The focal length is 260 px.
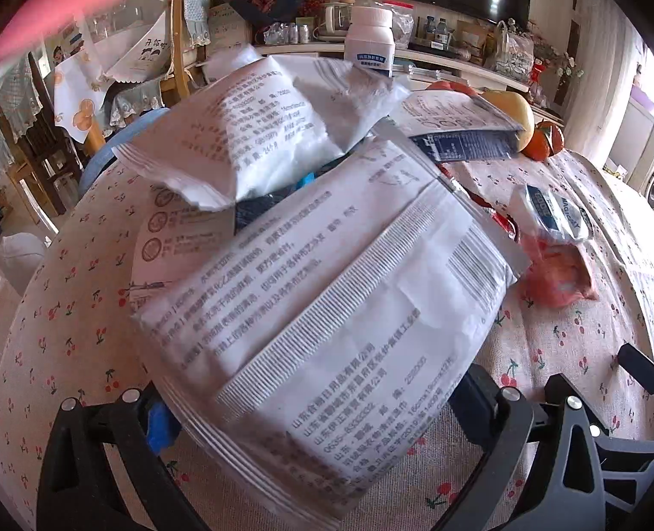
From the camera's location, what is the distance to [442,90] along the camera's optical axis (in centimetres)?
16.1

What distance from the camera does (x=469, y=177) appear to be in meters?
0.200

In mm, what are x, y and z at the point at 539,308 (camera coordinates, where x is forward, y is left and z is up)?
(123, -134, -27)

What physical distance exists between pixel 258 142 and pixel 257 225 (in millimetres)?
29

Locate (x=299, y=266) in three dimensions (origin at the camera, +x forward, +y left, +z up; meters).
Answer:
(0.074, 0.008, 0.000)

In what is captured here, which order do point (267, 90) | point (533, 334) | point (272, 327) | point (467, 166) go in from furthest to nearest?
point (467, 166) > point (533, 334) > point (267, 90) > point (272, 327)

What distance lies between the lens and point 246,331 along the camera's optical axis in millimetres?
65

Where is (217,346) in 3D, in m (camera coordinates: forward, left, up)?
(0.062, 0.029, -0.021)

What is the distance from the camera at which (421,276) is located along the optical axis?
0.077m

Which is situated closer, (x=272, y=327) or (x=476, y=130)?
(x=272, y=327)

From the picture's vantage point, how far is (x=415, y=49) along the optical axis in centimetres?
87.6

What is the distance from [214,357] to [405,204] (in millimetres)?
76

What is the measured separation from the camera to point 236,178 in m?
0.071

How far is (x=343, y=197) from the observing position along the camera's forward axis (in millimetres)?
84

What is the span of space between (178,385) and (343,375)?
46 millimetres

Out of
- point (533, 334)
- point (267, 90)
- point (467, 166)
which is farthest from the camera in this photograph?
point (467, 166)

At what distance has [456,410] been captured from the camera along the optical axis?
76 mm

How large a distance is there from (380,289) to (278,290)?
1.12 inches

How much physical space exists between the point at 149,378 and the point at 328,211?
11.6cm

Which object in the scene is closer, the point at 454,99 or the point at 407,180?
the point at 407,180

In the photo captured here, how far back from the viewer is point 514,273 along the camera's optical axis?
91 mm

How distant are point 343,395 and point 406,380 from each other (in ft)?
0.060

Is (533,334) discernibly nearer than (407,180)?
No
